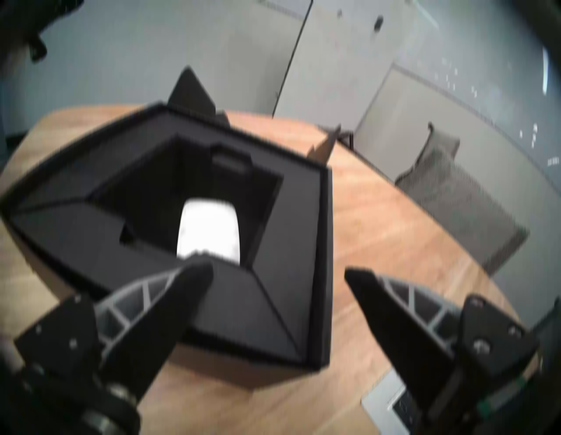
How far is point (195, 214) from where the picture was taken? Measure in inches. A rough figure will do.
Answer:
9 inches
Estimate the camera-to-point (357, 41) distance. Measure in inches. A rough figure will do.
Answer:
66 inches
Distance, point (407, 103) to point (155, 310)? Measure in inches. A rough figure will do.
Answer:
111 inches
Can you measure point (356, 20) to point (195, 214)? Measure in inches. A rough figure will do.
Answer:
87 inches
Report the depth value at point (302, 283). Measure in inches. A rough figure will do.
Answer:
5 inches
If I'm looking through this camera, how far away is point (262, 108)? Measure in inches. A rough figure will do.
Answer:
81 inches
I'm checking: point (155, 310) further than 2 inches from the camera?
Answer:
yes
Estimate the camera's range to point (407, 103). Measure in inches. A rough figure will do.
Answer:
84 inches
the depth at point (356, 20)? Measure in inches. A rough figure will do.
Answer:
60 inches
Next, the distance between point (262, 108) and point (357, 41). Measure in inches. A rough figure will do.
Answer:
42 inches
